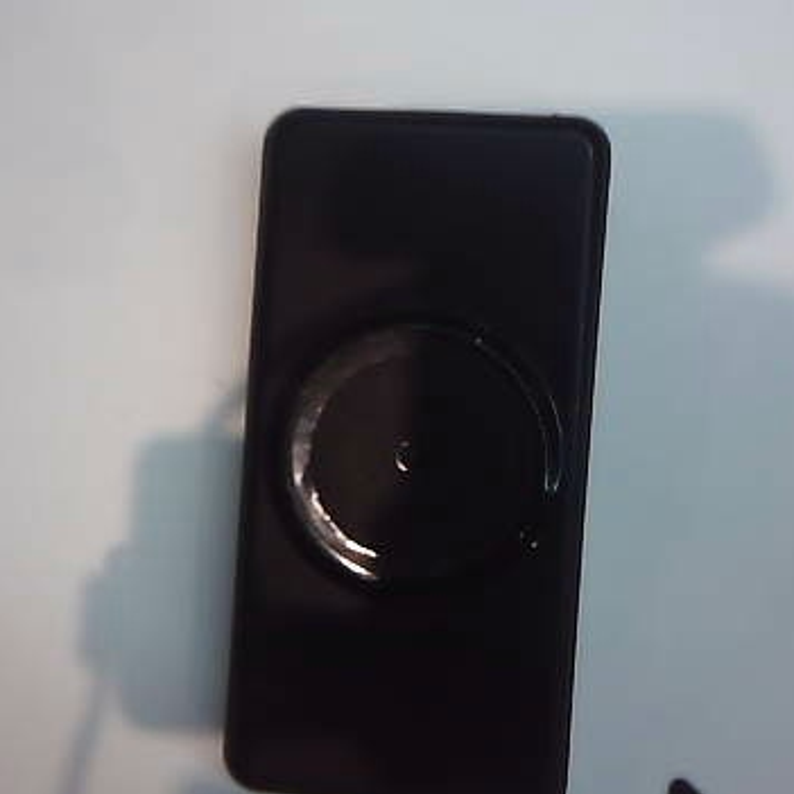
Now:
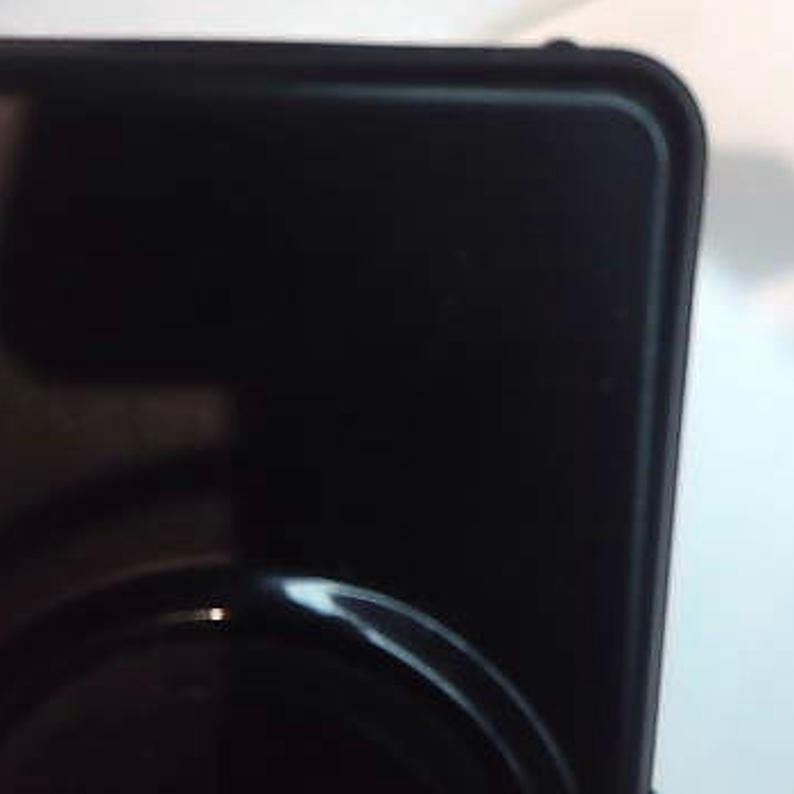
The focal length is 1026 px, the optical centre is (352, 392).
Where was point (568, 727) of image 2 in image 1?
moved
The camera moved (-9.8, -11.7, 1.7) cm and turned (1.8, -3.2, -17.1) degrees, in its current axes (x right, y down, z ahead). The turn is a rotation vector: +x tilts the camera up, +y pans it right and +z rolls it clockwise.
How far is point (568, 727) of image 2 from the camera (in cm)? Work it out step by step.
Match in image 1: it moved, so can't triangulate
Depth by eye ≈ 8.2 cm
